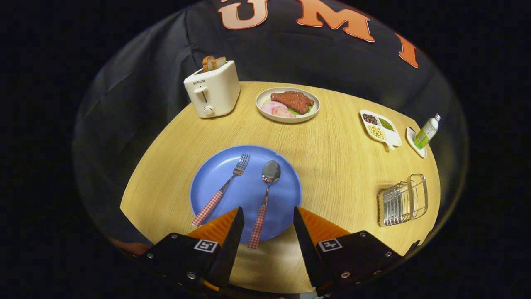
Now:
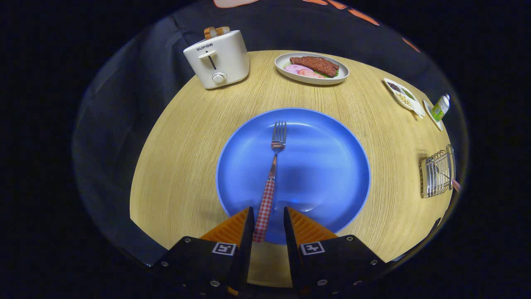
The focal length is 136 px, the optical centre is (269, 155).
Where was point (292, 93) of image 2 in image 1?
[261, 130]
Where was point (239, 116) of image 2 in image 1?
[217, 145]
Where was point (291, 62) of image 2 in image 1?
[271, 98]
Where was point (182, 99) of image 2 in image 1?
[180, 121]
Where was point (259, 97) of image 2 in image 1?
[236, 131]
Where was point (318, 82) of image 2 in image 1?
[286, 121]
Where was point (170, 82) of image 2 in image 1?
[174, 99]
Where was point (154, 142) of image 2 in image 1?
[153, 153]
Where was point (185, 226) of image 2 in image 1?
[165, 219]
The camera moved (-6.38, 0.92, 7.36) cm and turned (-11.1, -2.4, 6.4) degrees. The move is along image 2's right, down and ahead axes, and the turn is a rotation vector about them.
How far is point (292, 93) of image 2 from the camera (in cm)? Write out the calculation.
Same point in image 1: (261, 130)
Lens distortion: too large to triangulate
Depth by eye: about 25.4 cm
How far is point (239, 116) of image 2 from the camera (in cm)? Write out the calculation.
Same point in image 1: (217, 145)
Lens distortion: too large to triangulate
Depth by eye: about 24.3 cm
